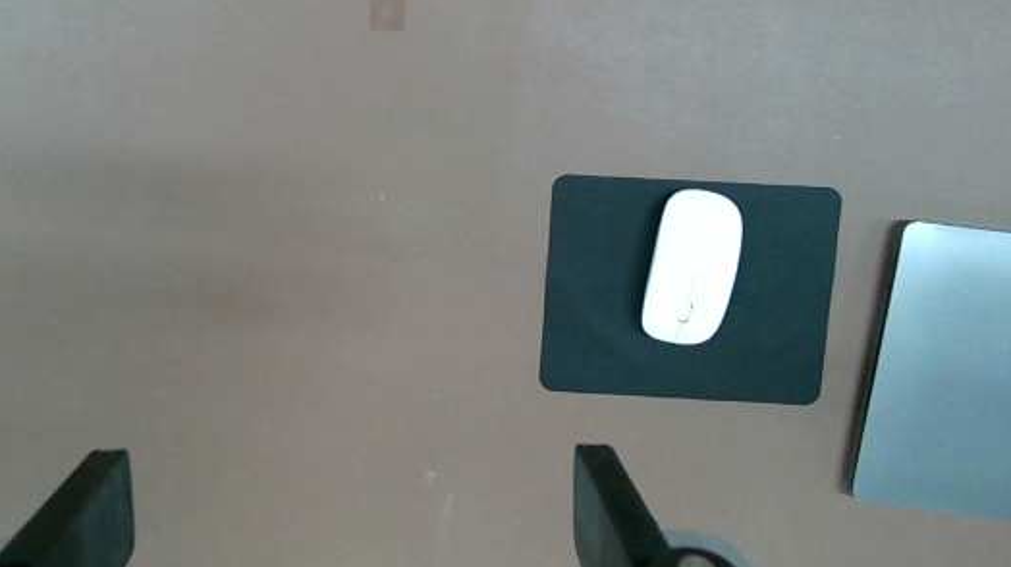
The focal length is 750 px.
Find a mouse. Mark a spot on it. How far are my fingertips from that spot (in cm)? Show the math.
Where the fingertips would meet: at (356, 460), depth ≈ 16.4 cm
Mouse: at (695, 261), depth ≈ 52.7 cm
Forward = object depth − fingertip depth = 52.7 − 16.4 = 36.3 cm
Right of the fingertips ≈ 21.7 cm
Down from the fingertips ≈ -0.3 cm
Straight-line distance = √(forward² + right² + down²) = √(36.3² + 21.7² + (-0.3)²) = 42.3 cm
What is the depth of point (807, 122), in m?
0.53
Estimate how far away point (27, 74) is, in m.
0.55
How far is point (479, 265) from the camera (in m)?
0.55
